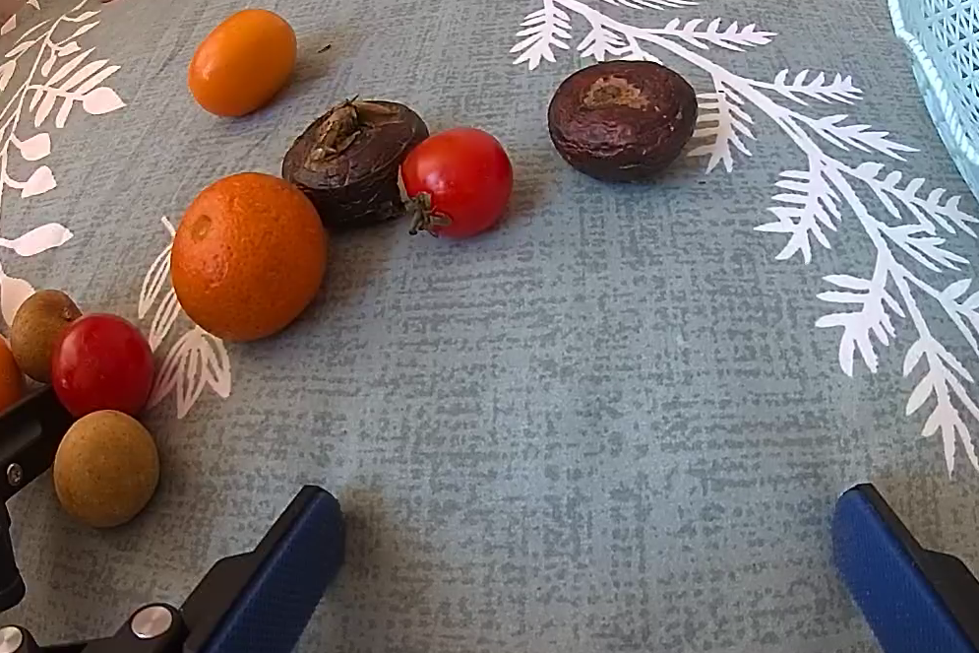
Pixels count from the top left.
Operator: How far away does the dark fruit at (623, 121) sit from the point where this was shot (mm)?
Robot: 143 mm.
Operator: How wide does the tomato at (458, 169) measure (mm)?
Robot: 25 mm.
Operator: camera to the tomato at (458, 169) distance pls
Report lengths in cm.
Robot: 13.6 cm.
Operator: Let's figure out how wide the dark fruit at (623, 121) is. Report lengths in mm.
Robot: 38 mm.
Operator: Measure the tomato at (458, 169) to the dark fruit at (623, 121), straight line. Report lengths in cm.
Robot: 4.2 cm.
